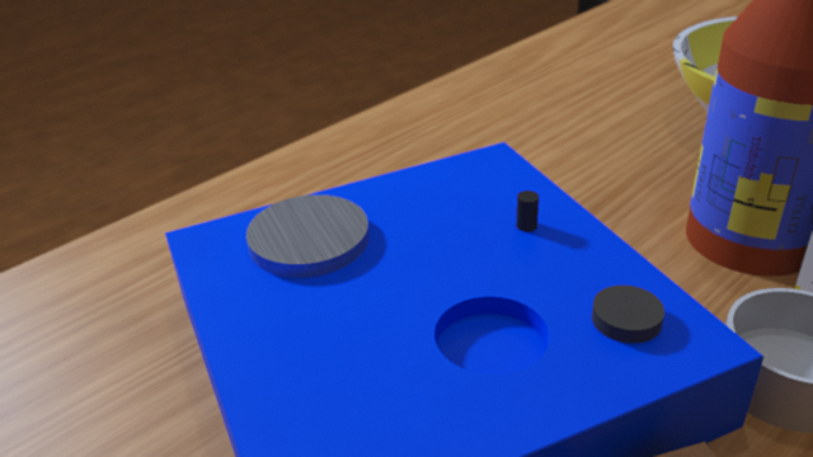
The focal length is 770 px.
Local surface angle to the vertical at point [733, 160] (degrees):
0
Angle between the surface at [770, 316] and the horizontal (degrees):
88
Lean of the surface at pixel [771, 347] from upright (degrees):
90
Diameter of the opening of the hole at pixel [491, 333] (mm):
40
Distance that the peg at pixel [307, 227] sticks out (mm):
7
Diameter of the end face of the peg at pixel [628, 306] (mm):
24
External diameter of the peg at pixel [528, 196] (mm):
9
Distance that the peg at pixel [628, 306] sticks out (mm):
6
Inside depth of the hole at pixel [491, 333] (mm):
9
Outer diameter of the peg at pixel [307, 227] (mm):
50
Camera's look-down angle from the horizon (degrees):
35
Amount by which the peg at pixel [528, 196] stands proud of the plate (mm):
15
